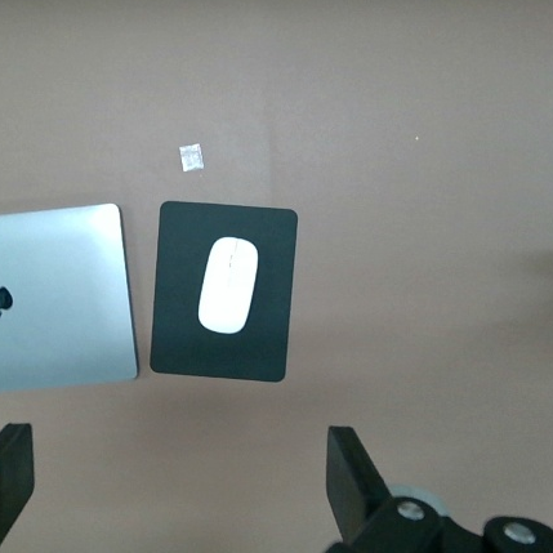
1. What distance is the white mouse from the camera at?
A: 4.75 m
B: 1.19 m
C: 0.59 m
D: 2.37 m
C: 0.59 m
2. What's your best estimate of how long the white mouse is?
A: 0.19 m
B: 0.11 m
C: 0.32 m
B: 0.11 m
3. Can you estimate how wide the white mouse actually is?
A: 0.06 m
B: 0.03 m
A: 0.06 m
